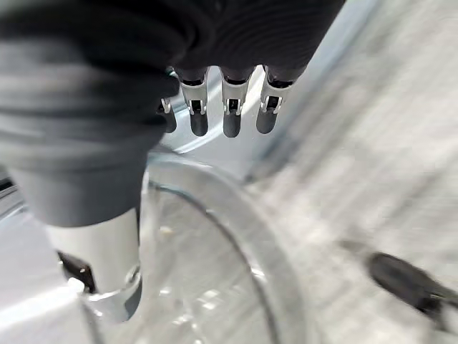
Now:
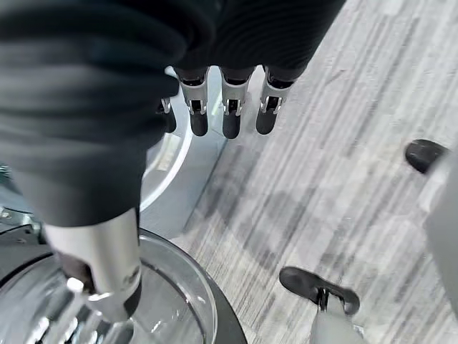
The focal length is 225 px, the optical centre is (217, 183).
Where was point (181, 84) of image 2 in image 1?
on the gripper
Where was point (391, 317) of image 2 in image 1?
out of view
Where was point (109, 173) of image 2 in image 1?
on the gripper
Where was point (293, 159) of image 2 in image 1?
[435, 100]
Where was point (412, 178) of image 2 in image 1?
out of view
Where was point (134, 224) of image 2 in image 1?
on the gripper
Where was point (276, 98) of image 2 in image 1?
on the gripper
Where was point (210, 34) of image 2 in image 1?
on the gripper
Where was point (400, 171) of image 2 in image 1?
out of view
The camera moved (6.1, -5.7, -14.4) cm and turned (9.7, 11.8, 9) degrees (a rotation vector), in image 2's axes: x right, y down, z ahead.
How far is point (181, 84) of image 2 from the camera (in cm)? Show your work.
Same point in image 1: it moves with the camera, so can't triangulate
Depth by eye ≈ 12.3 cm
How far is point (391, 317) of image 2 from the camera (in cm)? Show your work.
Same point in image 1: out of view, so can't triangulate
Depth by eye ≈ 51.1 cm
